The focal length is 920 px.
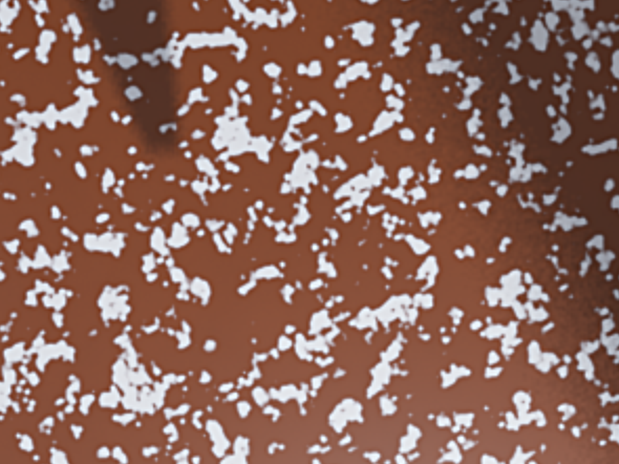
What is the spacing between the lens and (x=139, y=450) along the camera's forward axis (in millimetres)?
239

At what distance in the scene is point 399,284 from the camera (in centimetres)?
24.9

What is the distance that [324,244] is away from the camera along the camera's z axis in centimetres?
24.8

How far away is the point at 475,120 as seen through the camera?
0.254m

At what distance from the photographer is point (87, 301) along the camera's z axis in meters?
0.240

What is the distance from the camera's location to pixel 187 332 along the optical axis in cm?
24.3

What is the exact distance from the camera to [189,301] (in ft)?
0.797
